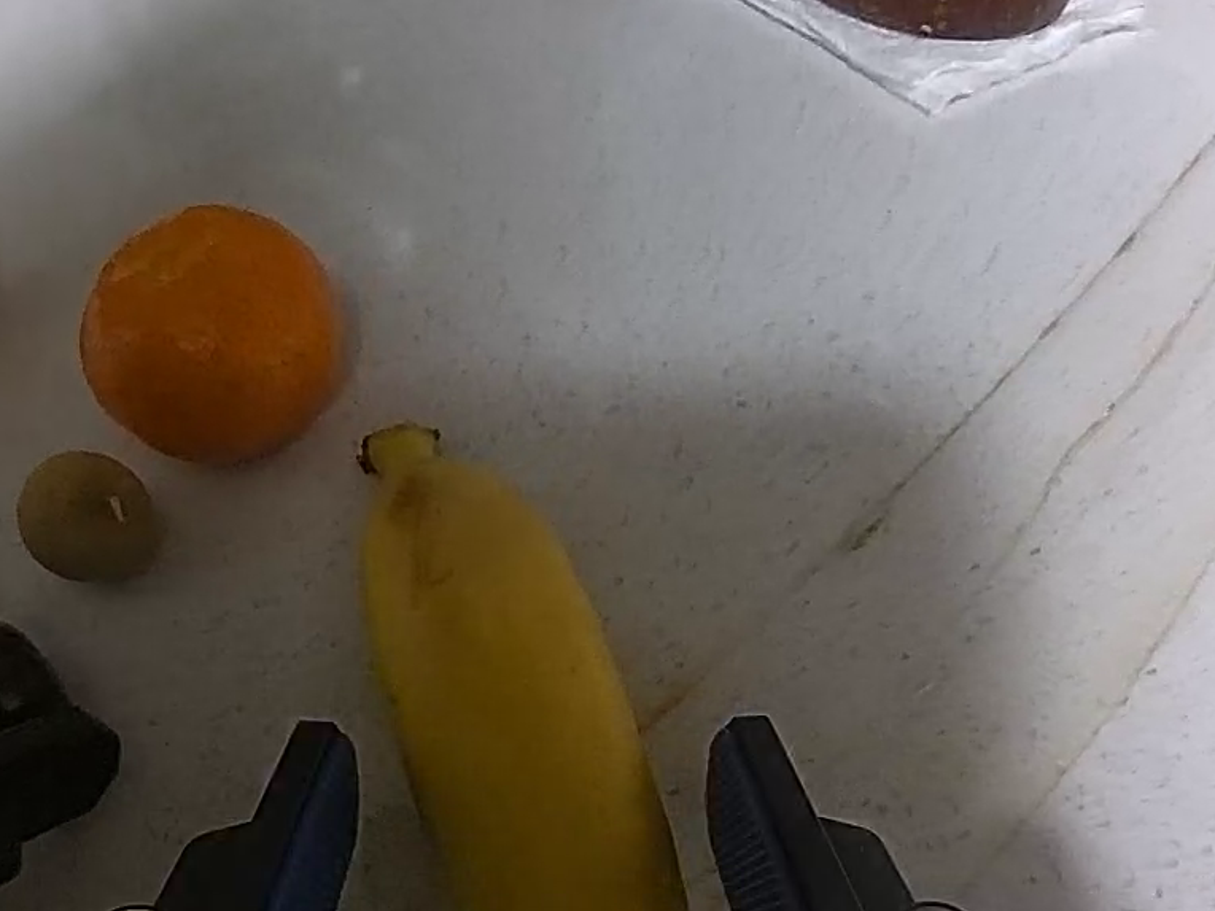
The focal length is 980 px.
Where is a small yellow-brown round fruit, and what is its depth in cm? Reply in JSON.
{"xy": [86, 507], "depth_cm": 14.8}
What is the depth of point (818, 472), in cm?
15.4
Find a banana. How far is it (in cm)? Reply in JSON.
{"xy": [511, 709], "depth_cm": 11.3}
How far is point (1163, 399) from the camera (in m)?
0.151
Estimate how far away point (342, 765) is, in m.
0.112
